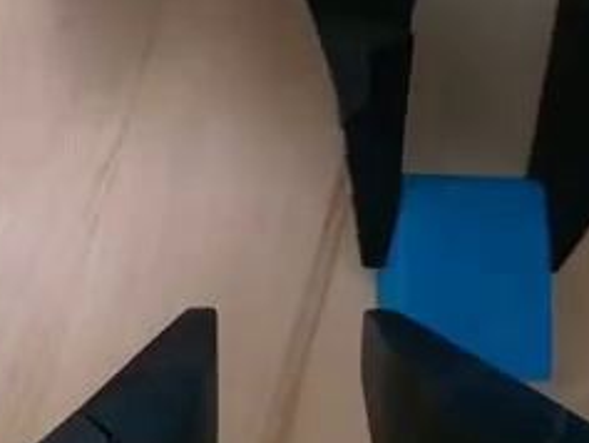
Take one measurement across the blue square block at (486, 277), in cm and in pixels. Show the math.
Physical size ≈ 3.2 cm
Opposite edges: (378, 277), (550, 277)
Size in the image = 550 − 378 = 172 px
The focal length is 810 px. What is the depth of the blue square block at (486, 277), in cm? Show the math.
Depth = focal length × physical size / size in the image = 810 × 3.2 / 172 = 15.1 cm
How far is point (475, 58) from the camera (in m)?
0.178
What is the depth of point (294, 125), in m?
0.176
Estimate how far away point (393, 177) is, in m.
0.151
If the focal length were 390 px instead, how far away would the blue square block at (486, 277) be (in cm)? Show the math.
Depth = focal length × physical size / size in the image = 390 × 3.2 / 172 = 7.3 cm
